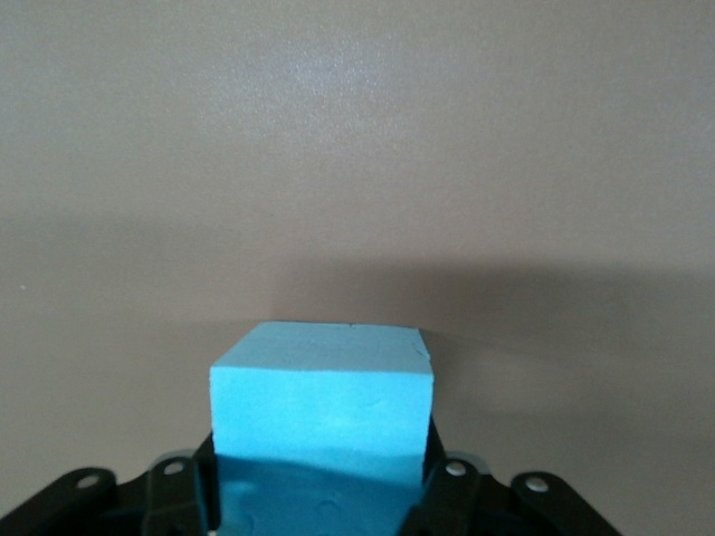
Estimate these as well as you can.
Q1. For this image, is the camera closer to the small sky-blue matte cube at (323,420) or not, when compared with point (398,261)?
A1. yep

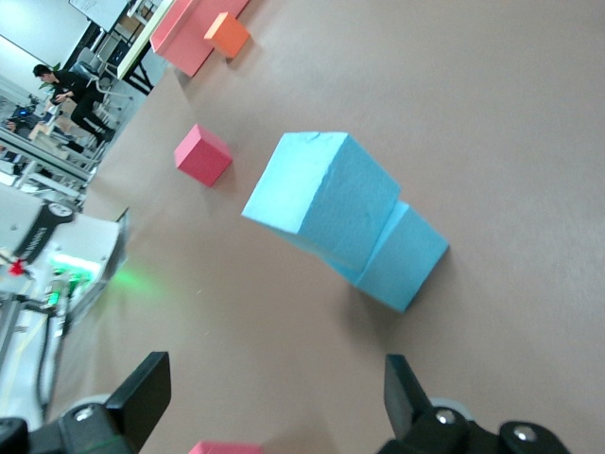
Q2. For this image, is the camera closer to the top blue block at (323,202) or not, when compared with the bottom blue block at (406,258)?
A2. yep

